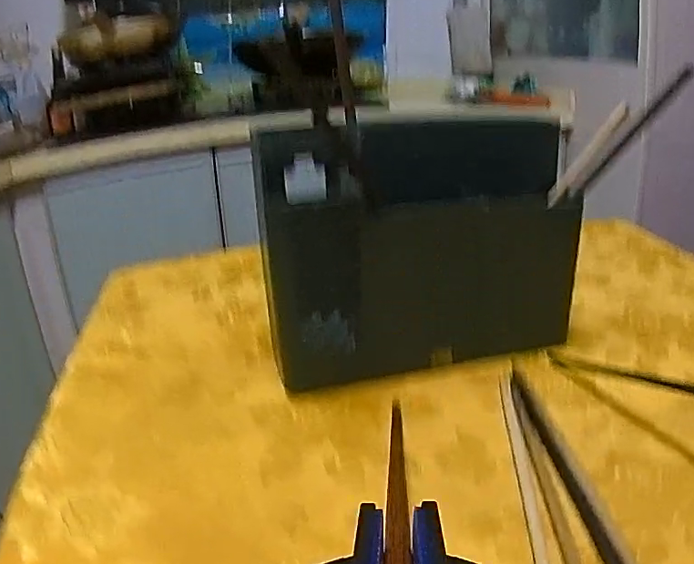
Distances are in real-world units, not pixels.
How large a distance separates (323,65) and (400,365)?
1047 mm

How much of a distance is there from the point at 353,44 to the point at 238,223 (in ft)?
1.710

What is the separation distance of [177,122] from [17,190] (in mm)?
365

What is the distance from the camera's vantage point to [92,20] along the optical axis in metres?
1.058

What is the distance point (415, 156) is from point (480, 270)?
0.280 feet

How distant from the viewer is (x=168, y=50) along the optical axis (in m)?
1.250

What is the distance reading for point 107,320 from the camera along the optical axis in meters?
0.492

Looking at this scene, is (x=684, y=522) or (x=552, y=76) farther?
(x=552, y=76)

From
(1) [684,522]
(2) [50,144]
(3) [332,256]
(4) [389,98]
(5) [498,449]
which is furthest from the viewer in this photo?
(4) [389,98]

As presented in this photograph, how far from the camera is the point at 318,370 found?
35.3cm

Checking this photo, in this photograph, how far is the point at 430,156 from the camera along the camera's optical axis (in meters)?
0.363

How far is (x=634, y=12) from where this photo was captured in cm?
86.6

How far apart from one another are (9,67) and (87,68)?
0.458 m

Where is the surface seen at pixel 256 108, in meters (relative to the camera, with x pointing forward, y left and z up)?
(1.211, 0.204, 0.392)

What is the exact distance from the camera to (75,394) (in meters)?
0.376

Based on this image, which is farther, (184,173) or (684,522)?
(184,173)

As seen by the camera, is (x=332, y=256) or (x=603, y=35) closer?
(x=332, y=256)

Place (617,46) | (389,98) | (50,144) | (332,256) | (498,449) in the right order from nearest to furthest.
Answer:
1. (498,449)
2. (332,256)
3. (617,46)
4. (50,144)
5. (389,98)

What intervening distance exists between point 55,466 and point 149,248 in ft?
2.863

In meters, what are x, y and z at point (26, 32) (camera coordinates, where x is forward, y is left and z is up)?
(1.361, 0.946, 0.785)

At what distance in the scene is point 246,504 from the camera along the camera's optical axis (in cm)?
26.6

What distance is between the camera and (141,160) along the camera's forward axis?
105.6cm

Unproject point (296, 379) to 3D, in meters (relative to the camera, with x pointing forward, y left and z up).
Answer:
(0.353, 0.032, -0.061)
